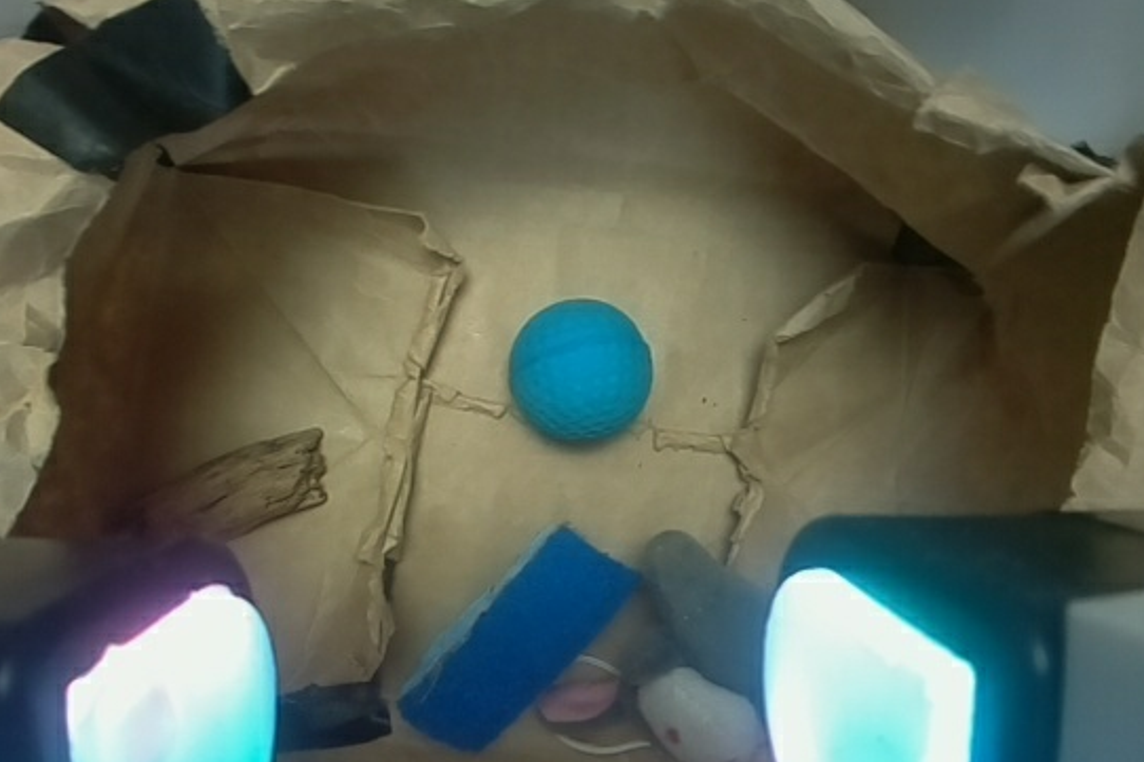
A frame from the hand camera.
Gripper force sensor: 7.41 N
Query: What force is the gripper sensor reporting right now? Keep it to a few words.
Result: 7.41 N
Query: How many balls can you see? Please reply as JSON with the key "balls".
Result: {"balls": 1}
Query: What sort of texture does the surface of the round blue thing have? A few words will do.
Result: Small dimples all over
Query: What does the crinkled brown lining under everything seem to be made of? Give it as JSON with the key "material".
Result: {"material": "paper"}
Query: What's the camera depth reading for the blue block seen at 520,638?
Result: 19.7 cm
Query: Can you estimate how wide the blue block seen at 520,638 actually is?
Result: 3.1 cm
